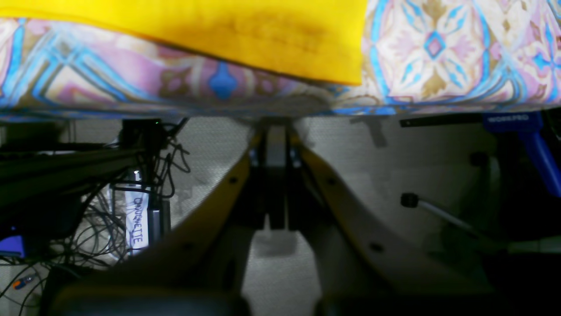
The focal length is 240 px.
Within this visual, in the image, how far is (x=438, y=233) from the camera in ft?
3.53

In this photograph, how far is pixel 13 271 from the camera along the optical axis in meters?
0.66

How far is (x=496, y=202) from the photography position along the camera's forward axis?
101.8 cm

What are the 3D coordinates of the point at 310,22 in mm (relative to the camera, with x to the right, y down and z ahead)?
(15, -70, 123)

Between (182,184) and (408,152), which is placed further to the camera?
(408,152)

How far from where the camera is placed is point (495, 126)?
0.897 ft

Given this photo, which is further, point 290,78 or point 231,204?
point 290,78

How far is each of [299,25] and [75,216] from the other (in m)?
0.39

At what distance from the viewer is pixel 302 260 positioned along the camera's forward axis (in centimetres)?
91.8

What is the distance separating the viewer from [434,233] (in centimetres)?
107.0

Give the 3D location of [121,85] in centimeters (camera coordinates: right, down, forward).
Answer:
(-7.1, -3.2, 10.6)

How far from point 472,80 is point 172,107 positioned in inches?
7.27

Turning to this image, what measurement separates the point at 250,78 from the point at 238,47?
0.01 metres

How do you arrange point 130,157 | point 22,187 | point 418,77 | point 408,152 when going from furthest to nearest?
1. point 408,152
2. point 130,157
3. point 22,187
4. point 418,77

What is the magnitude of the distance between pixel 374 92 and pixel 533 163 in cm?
28.0

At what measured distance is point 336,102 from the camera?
5.61 inches

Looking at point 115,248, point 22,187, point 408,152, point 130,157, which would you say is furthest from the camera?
point 408,152

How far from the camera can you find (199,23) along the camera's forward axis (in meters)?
0.11

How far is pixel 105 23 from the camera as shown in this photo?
101 mm

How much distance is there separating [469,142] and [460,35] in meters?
1.19

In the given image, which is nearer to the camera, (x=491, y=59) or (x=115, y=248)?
(x=491, y=59)

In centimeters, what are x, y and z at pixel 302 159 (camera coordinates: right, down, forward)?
(0.8, 0.1, 9.3)
